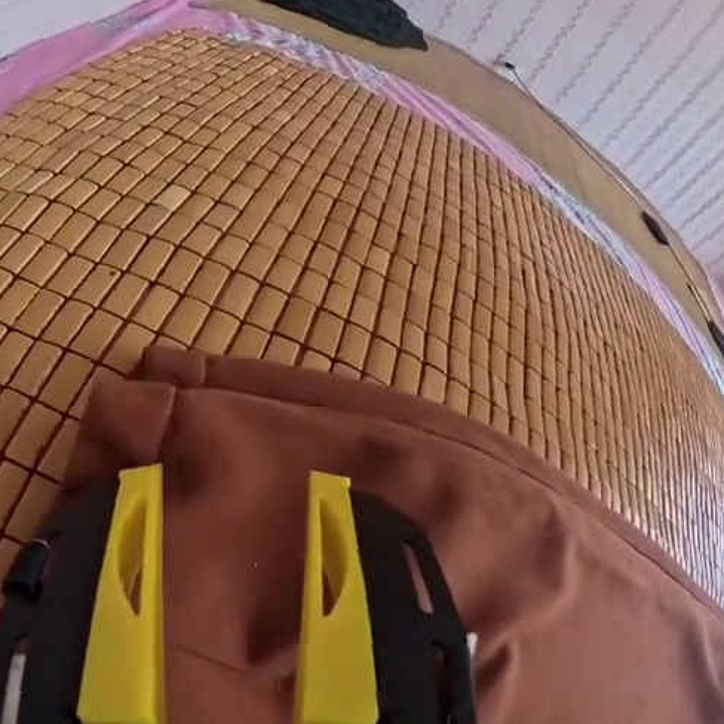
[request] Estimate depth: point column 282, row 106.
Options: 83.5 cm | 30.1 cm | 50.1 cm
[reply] 50.1 cm
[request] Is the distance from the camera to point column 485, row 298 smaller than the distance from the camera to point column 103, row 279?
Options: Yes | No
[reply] No
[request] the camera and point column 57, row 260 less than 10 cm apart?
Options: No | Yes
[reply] No
